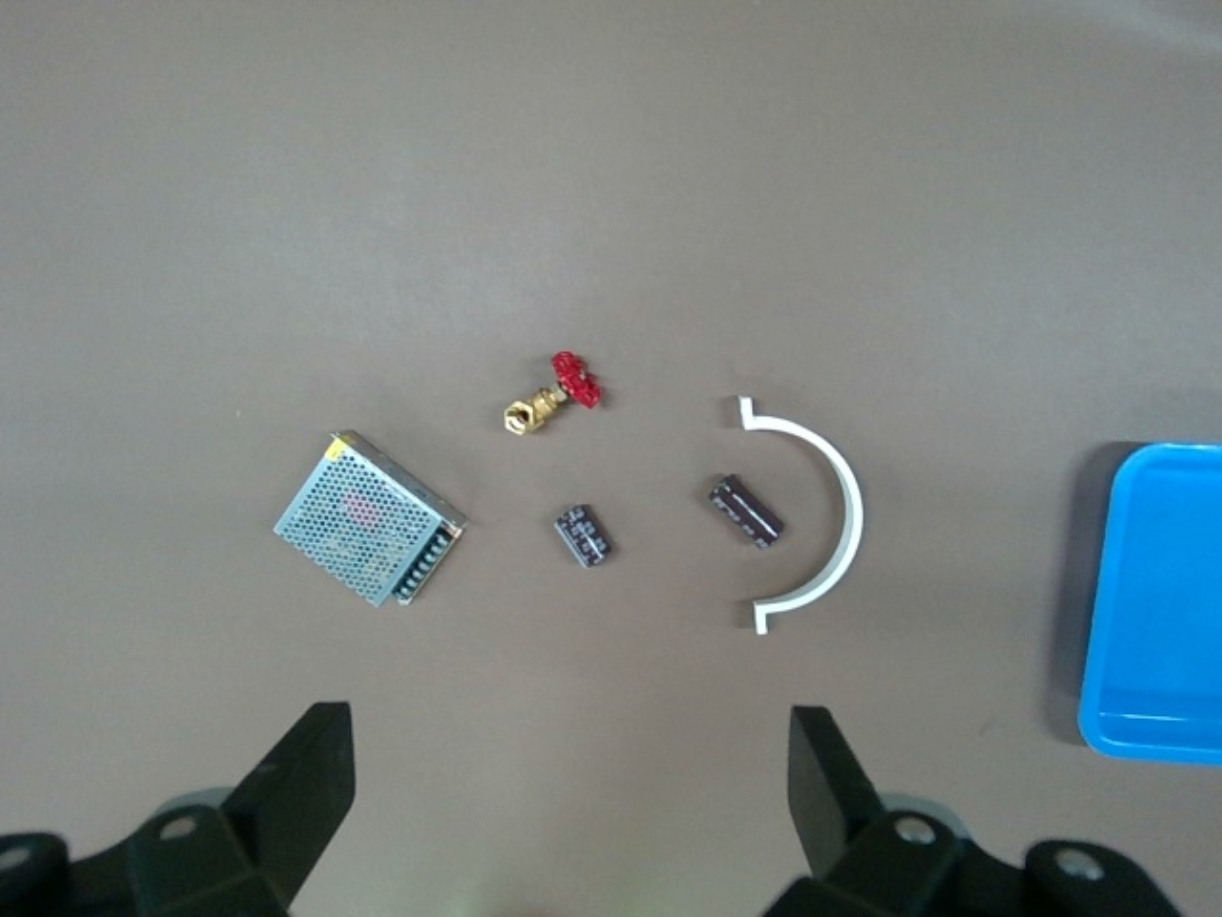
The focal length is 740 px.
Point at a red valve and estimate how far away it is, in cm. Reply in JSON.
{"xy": [575, 377], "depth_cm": 57.5}
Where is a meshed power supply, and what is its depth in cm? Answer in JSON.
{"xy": [363, 516], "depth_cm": 61.0}
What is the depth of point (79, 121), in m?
0.61
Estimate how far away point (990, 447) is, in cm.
60.9
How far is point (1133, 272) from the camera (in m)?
0.58
